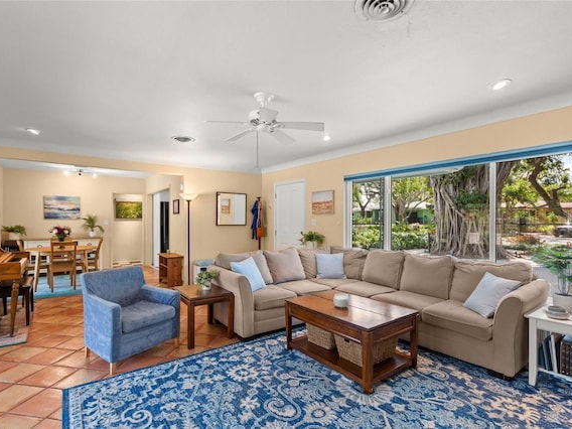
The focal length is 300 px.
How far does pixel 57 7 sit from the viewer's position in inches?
64.1

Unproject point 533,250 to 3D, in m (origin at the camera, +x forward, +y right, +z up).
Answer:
(3.25, 2.58, -0.37)

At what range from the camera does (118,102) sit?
2944 mm

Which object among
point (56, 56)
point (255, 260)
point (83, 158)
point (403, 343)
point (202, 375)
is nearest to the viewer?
point (56, 56)

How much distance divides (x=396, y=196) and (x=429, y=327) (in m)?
2.05

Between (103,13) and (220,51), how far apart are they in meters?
0.71

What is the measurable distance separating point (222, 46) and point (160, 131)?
224 centimetres

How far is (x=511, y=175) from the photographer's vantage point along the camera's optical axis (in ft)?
11.1

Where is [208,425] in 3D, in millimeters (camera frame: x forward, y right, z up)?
(1932, -496, -1354)

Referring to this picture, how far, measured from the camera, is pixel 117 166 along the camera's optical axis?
5.15 metres

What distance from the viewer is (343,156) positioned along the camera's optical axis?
199 inches

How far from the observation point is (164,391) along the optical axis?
2.28 metres

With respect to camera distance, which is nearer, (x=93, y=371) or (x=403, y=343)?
(x=93, y=371)

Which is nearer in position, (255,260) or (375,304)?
(375,304)

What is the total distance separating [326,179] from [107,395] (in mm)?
4226

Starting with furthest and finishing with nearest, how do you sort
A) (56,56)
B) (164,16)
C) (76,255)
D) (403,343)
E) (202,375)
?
(76,255) → (403,343) → (202,375) → (56,56) → (164,16)

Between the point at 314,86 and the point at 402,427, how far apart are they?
2622 mm

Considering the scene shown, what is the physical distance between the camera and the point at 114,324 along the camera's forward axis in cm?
250

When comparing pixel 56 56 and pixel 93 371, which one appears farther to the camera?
pixel 93 371

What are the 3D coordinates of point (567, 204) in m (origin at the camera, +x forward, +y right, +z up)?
(3.00, 2.70, 0.09)

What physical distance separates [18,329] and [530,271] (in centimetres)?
554

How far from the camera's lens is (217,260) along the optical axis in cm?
392

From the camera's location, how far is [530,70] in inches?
96.3
